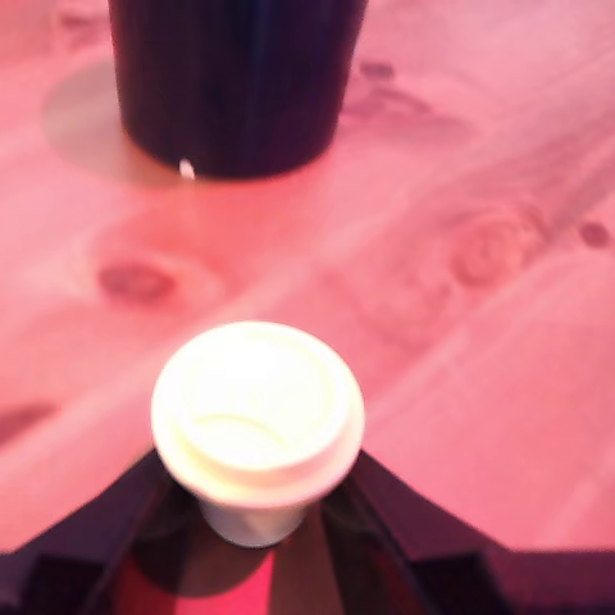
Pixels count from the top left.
**Question:** The beige coffee capsule — how wide is it in reality? No need to be exact.
**Answer:** ~0.03m

**Question:** What's the range from the camera to the beige coffee capsule? No need to be exact.
**Answer:** ~0.10m

